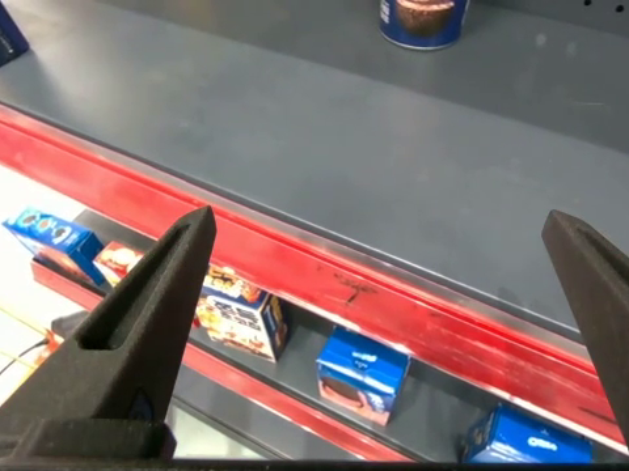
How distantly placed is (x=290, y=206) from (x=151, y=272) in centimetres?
16.8

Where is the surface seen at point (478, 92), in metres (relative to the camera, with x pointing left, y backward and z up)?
(-0.130, -0.325, 0.114)

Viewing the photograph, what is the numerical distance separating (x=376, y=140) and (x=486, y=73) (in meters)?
0.126

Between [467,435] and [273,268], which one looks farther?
[467,435]

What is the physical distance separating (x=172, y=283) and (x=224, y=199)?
180 mm

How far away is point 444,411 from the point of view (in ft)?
1.689

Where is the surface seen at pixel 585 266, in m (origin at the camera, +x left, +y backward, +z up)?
(-0.066, -0.098, -0.008)

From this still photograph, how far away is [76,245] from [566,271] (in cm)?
68.0

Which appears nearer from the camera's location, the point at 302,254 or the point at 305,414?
the point at 302,254

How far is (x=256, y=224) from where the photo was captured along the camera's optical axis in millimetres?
270

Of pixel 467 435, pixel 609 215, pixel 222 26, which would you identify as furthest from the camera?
pixel 467 435

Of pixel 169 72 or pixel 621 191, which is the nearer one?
pixel 621 191

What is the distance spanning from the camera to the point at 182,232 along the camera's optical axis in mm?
112

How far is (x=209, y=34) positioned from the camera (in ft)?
1.228

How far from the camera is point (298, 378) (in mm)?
566

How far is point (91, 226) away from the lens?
0.714 m

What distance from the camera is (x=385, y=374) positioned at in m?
0.446

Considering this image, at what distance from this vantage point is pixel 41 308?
1.278 meters

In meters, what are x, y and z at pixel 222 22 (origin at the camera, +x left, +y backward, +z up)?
(0.082, -0.385, 0.190)

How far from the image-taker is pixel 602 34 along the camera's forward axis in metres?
0.368

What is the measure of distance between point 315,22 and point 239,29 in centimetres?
6.8

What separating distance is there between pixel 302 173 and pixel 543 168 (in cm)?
16.5

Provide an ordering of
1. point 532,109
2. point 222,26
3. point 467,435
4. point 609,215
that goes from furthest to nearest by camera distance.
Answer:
1. point 467,435
2. point 222,26
3. point 532,109
4. point 609,215
